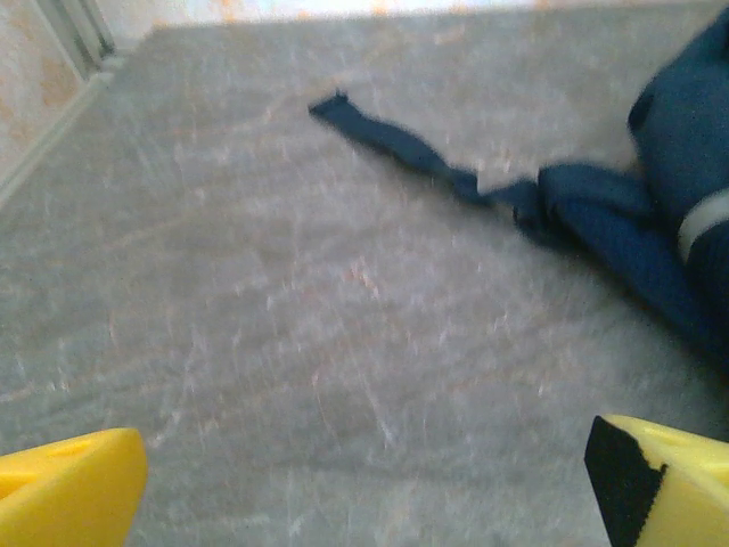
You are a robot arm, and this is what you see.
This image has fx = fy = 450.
sensor-to-spot at (x=600, y=250) distance: 17.9 centimetres.
more distant: the spot at (x=361, y=504) or the spot at (x=664, y=340): The spot at (x=664, y=340).
depth to the spot at (x=424, y=270): 20.9 centimetres.
camera range to the spot at (x=133, y=187): 26.8 centimetres.
the spot at (x=541, y=385) z distance from camera: 16.9 centimetres.
distance the spot at (x=424, y=270) to the spot at (x=133, y=187): 18.3 centimetres.
